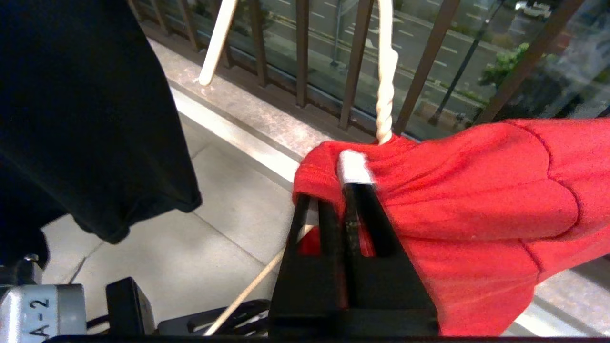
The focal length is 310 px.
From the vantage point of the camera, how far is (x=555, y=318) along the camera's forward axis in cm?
62.8

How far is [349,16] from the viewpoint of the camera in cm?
58.4

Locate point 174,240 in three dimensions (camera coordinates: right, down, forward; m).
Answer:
(-0.425, 0.216, 0.968)

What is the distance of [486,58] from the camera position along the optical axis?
491mm

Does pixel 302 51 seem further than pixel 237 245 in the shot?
No

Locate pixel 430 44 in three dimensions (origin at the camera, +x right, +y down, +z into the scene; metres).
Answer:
(0.200, -0.209, 0.501)

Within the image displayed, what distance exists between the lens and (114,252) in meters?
0.942

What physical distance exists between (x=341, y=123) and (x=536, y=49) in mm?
415

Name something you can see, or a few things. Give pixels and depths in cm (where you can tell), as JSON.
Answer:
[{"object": "black garment", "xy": [86, 119]}, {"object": "dark railing", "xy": [355, 62], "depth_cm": 60.7}, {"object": "small white neck label", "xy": [355, 167]}]

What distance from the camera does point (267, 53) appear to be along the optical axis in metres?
0.799

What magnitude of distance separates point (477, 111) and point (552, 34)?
18.0 centimetres

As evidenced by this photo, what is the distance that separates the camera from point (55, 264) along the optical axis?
0.913 m

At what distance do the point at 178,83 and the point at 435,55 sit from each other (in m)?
0.751

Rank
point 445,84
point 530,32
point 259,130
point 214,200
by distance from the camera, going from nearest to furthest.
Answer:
1. point 530,32
2. point 445,84
3. point 259,130
4. point 214,200

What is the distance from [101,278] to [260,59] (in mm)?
788

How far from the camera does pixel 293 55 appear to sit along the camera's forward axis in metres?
0.758

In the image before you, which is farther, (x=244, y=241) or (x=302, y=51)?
(x=244, y=241)

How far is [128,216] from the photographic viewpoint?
399mm
